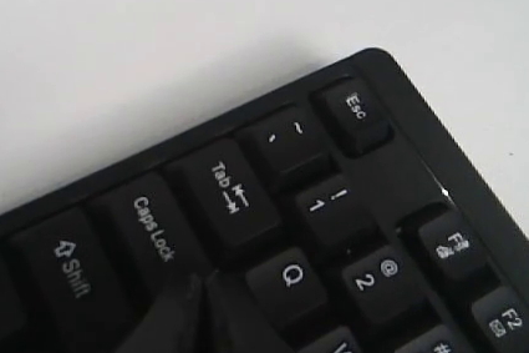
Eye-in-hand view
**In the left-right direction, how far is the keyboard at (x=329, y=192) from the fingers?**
The sideways correction needed to align the end effector with the keyboard at (x=329, y=192) is 2.9 centimeters to the right.

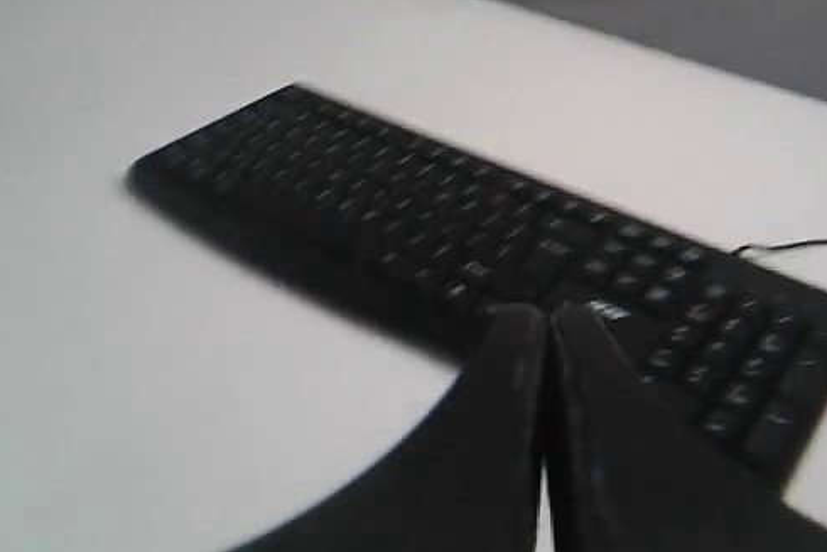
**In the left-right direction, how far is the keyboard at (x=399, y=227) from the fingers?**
The sideways correction needed to align the end effector with the keyboard at (x=399, y=227) is 7.6 centimeters to the left.

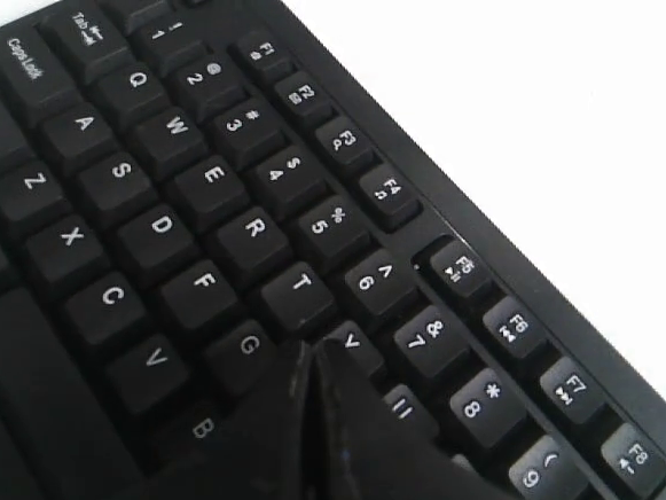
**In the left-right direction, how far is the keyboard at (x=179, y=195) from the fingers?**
The sideways correction needed to align the end effector with the keyboard at (x=179, y=195) is 3.3 centimeters to the left.

